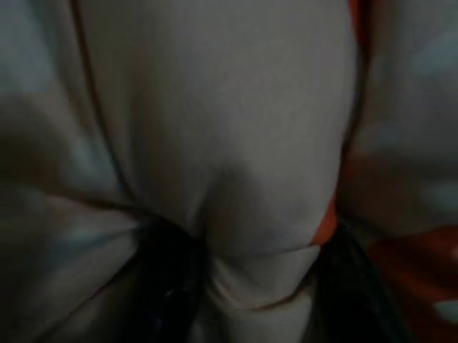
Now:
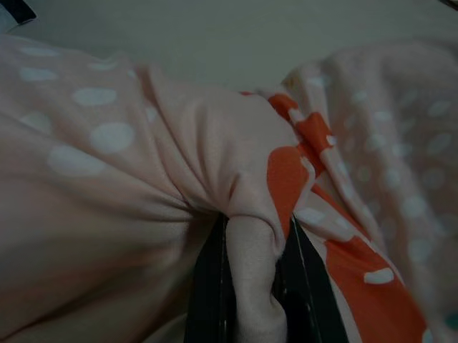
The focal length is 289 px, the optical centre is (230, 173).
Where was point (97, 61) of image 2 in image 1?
out of view
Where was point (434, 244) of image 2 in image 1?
out of view
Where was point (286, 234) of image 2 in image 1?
on the gripper
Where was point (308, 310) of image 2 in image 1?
on the gripper
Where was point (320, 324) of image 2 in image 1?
on the gripper
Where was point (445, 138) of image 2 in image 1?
out of view
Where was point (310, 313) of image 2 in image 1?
on the gripper
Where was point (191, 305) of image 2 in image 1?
on the gripper
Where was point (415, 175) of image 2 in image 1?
out of view
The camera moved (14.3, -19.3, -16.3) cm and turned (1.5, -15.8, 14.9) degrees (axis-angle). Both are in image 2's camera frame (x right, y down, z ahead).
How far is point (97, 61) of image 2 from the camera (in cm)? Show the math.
Same point in image 1: out of view, so can't triangulate
Depth by eye ≈ 12.0 cm
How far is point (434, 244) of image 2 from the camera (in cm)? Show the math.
Same point in image 1: out of view, so can't triangulate
Depth by eye ≈ 13.0 cm
